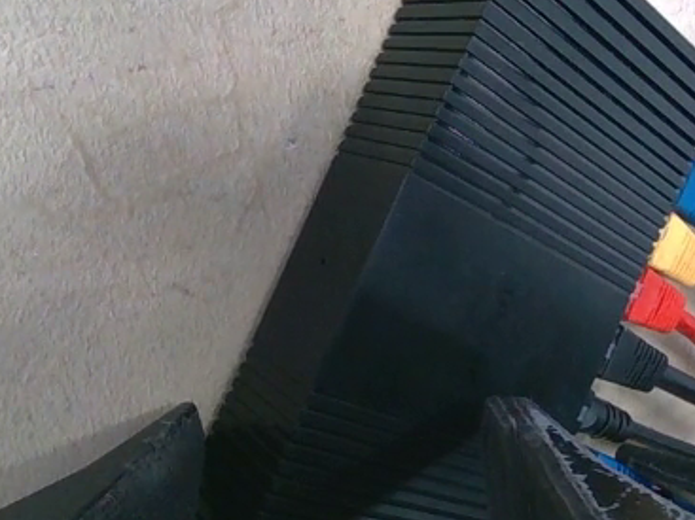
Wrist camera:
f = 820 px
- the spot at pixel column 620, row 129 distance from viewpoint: 154 millimeters
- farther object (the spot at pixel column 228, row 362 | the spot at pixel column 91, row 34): the spot at pixel column 228, row 362
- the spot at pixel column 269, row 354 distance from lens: 147 millimeters
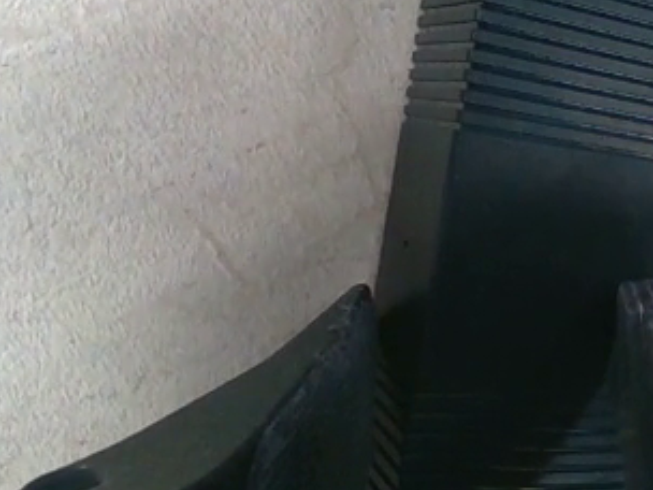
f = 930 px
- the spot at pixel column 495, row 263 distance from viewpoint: 136 millimeters
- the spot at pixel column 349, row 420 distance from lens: 106 millimeters
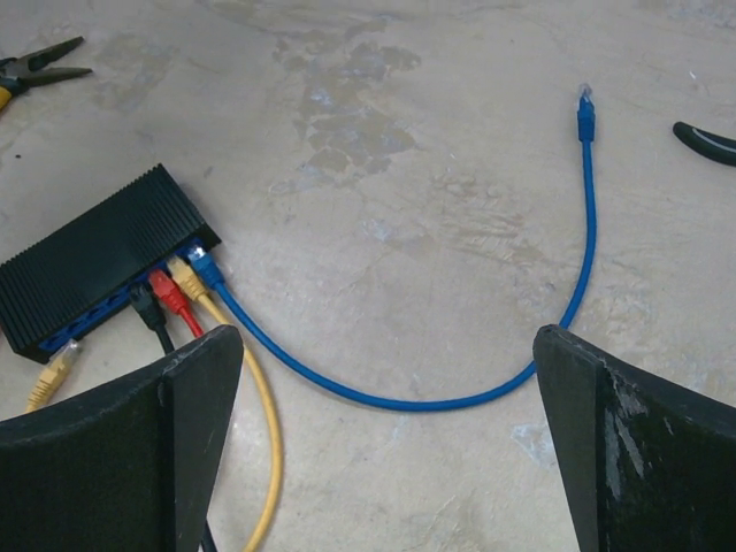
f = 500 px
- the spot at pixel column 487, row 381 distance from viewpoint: 304 millimeters
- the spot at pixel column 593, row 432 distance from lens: 104 millimeters
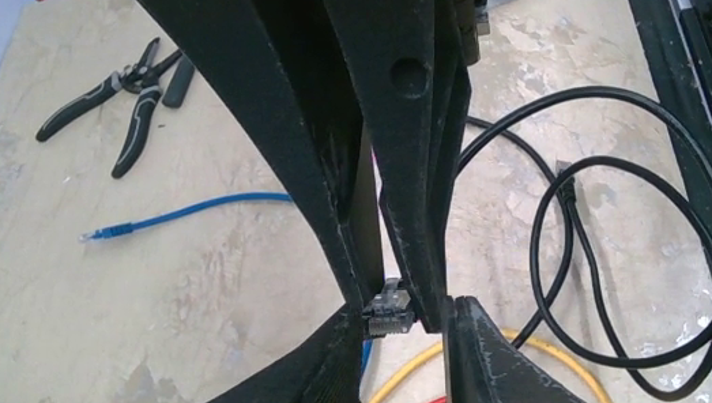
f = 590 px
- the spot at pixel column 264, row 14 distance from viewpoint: 111 millimeters
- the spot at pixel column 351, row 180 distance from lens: 143 millimeters
